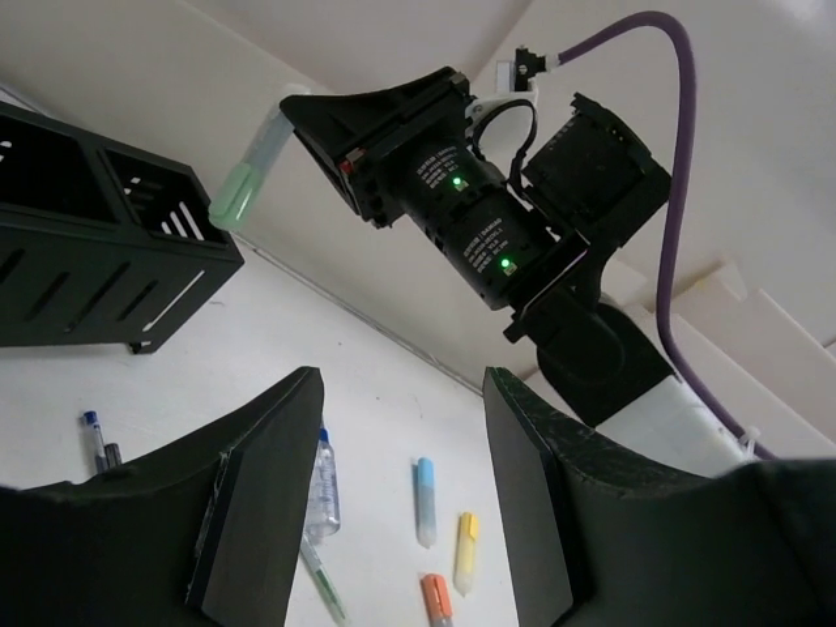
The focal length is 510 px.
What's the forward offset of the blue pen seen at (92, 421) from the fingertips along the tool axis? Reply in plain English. Looking down the gripper's axis, the fingertips are behind the blue pen seen at (92, 421) by 9.0 centimetres.
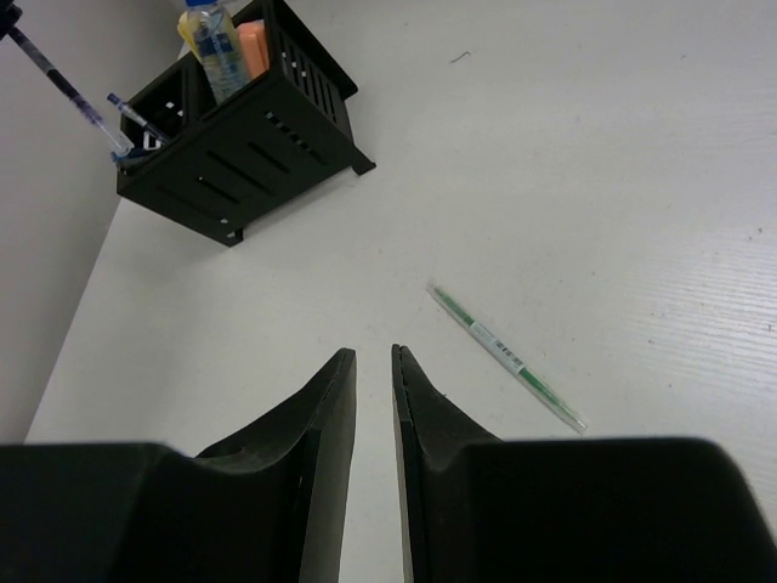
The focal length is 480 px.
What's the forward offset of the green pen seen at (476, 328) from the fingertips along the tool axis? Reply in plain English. Looking down the gripper's axis, the fingertips are behind the green pen seen at (476, 328) by 12.3 centimetres.
